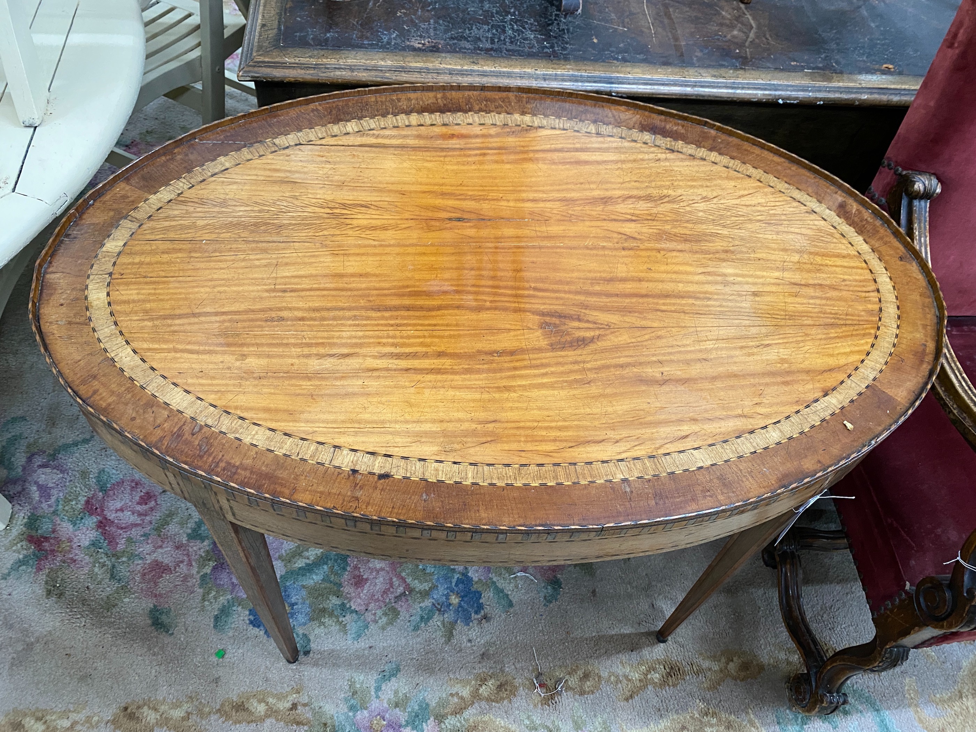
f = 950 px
Depth of the oval satinwood table at (482, 326) from the viewer? No need to be exact.
Answer: 95 cm
Depth of the carved wooden scroll leg at (803, 636) from the viewer? No need to be exact.
Answer: 123 cm
Depth of the surface at (661, 194) from the viewer? No need to be exact.
Answer: 111 cm
